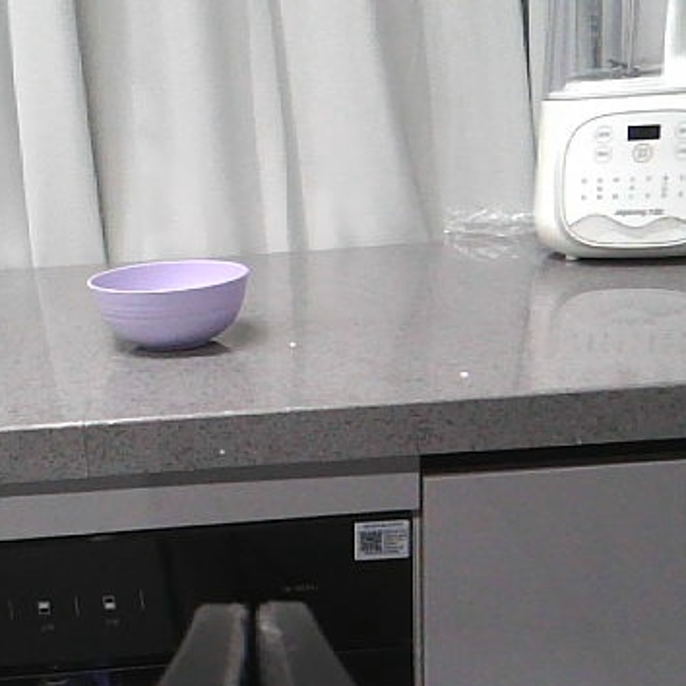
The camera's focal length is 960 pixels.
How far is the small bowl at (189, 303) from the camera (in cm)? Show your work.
True span: about 11.3 cm
Edges: (99, 310), (240, 300)
Apparent span = sqrt((240 - 99)^2 + (310 - 300)^2) = 141 px
Depth = focal length * true span / apparent span = 960 * 11.3 / 141 = 76.9 cm
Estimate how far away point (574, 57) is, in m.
1.091
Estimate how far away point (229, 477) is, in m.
0.661
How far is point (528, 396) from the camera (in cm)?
63.4
